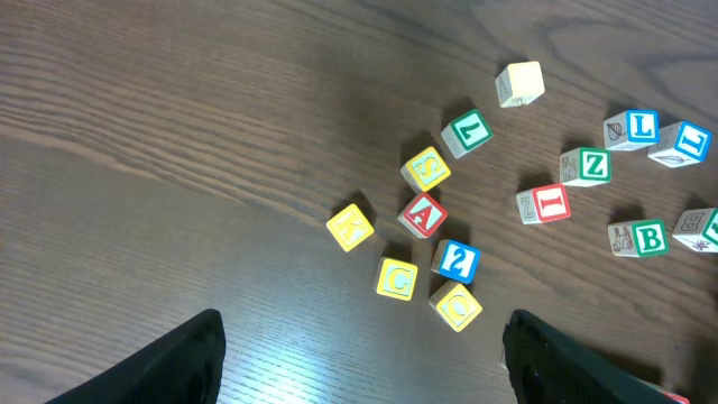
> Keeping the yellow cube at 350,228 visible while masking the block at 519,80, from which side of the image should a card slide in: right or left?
right
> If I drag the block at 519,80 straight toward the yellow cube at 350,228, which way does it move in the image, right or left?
left
